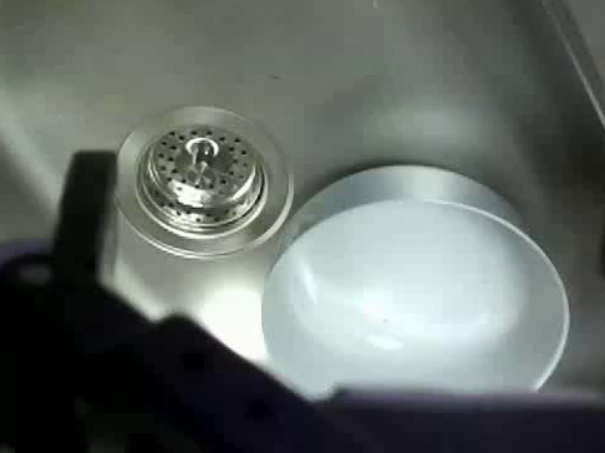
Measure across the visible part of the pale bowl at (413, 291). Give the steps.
Real span ~ 17.5 cm
Edges: (265, 279), (562, 279)
Span in pixels = 562 - 265 = 297 px
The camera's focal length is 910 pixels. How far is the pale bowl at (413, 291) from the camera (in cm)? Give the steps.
Distance = focal length * real span / span in pixels = 910 * 17.5 / 297 = 53.6 cm
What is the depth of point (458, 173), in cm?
56.2
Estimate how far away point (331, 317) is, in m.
0.587
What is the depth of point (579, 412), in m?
0.095
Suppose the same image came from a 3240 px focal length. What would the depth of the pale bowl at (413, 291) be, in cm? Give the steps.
Distance = focal length * real span / span in pixels = 3240 * 17.5 / 297 = 190.9 cm
